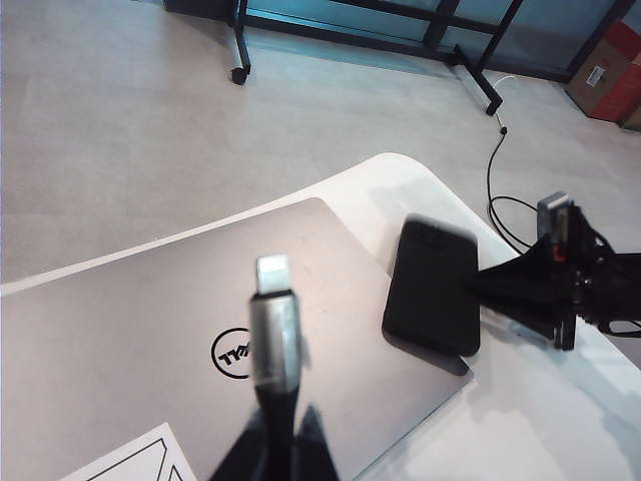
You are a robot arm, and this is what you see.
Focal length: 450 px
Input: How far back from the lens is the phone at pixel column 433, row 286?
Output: 42.7 cm.
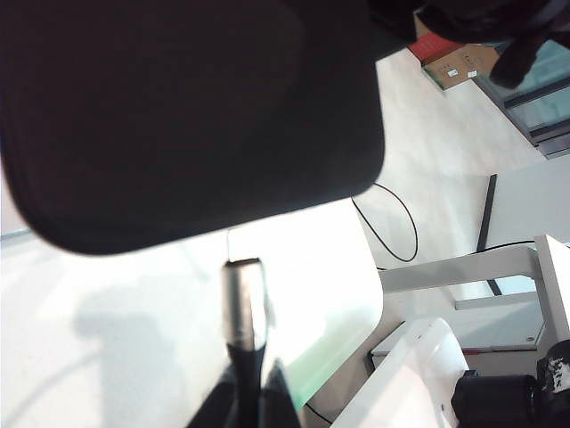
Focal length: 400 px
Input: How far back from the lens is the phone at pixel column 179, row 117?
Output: 7.2 cm.
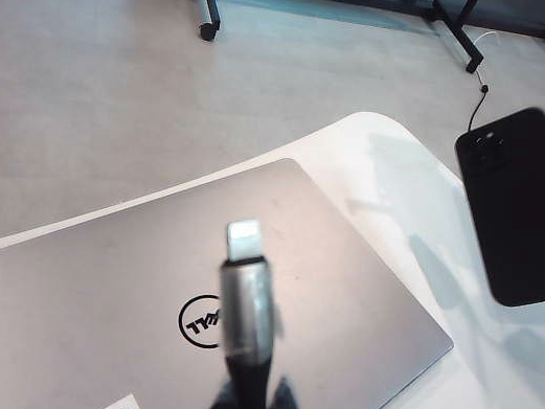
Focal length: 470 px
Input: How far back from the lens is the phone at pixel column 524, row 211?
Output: 37.1 cm.
